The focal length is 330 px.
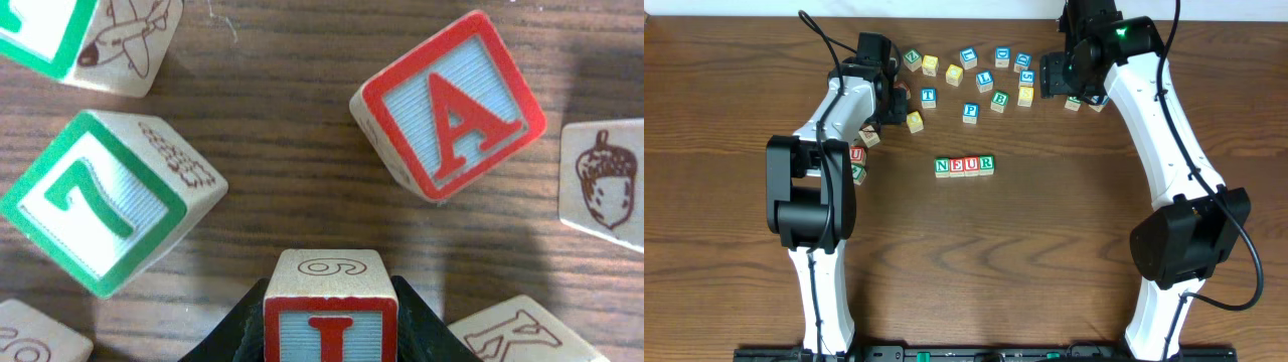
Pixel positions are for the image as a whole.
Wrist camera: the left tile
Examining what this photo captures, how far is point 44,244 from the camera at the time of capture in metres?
0.069

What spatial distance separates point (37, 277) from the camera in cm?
10.1

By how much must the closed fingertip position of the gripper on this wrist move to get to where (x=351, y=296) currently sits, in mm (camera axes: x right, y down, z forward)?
(7, -8, -24)

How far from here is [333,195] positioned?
98 millimetres

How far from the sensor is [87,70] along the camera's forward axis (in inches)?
2.67

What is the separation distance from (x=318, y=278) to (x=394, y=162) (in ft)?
0.111

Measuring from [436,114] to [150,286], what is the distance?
0.097 m

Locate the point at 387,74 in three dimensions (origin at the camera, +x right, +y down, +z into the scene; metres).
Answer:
(0.012, -0.021, 0.064)

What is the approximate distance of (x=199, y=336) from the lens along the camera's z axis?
0.104 metres

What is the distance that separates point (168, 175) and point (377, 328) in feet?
0.185

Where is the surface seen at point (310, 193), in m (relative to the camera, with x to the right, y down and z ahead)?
(-0.004, 0.004, 0.098)

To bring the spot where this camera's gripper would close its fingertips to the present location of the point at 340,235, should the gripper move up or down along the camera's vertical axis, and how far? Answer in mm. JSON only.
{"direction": "up", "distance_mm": 17}

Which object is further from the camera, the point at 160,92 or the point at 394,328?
the point at 160,92

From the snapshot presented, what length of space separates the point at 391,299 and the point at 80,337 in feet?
0.328

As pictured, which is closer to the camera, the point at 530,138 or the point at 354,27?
the point at 530,138

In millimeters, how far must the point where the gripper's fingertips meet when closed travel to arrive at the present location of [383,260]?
22

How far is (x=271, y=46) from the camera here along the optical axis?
0.302ft

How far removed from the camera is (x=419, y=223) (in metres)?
0.099

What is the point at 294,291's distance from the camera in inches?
2.86

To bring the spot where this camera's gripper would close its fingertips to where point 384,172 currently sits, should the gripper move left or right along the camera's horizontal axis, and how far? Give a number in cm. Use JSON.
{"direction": "right", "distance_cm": 1.9}

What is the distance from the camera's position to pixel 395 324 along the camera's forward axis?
72mm

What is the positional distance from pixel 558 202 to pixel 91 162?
0.124m

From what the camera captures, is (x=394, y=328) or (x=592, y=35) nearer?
(x=394, y=328)

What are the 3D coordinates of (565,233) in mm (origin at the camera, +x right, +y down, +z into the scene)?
(75, 16, 100)
